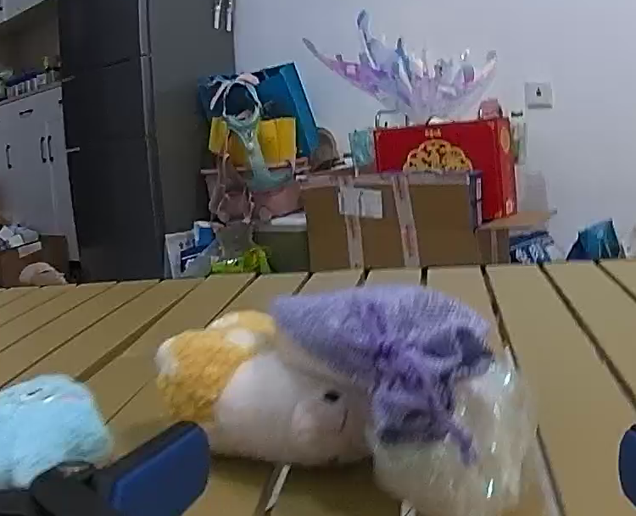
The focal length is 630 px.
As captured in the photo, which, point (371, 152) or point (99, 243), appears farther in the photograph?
point (99, 243)

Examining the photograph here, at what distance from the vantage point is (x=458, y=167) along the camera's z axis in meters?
1.702

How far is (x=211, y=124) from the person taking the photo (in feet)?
7.861

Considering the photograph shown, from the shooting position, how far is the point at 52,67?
113.62 inches

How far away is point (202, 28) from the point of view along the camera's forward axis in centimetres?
237.4

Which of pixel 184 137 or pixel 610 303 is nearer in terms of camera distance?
pixel 610 303

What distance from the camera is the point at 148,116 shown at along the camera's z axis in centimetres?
217.2

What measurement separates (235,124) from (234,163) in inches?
5.58

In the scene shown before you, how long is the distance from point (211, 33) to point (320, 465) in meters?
2.405

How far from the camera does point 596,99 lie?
6.147 ft

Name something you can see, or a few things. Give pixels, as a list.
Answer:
- clear crinkly bag (470, 463)

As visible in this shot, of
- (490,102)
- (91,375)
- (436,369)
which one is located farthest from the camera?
(490,102)

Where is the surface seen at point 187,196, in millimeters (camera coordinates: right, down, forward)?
(-495, -233, 2347)

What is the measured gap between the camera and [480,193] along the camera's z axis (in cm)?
160.9

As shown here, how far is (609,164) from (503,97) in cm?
42.7

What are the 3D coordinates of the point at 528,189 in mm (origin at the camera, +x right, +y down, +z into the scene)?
(707, -237, 2043)

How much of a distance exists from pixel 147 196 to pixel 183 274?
0.335 meters

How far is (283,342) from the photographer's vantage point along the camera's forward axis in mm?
270
